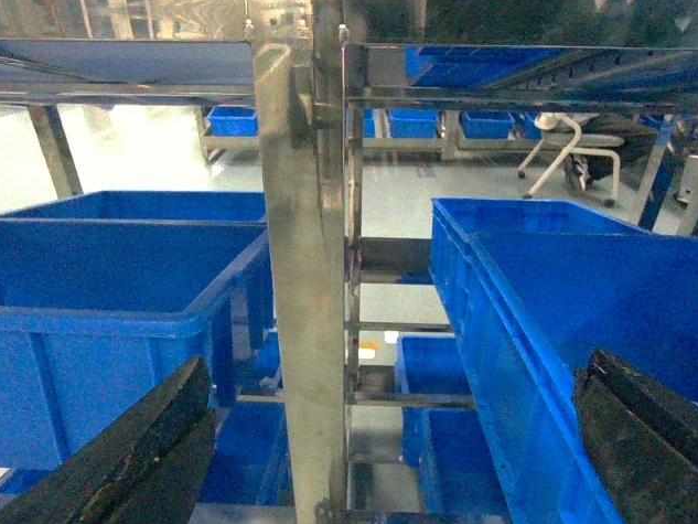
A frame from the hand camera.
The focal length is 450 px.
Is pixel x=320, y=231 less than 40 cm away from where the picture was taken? yes
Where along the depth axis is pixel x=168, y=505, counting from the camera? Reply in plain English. The camera is separated from pixel x=168, y=505 by 8.4 cm.
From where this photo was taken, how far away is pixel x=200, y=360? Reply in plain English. Seen from the camera, pixel x=200, y=360 lies at a depth of 9.6 cm.
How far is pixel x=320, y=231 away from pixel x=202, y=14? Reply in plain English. Straight-line distance, pixel x=320, y=231 to pixel x=202, y=14: 10.4 cm.
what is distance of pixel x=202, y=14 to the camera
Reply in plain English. In this image, the depth of pixel x=202, y=14 is roughly 18.5 cm.
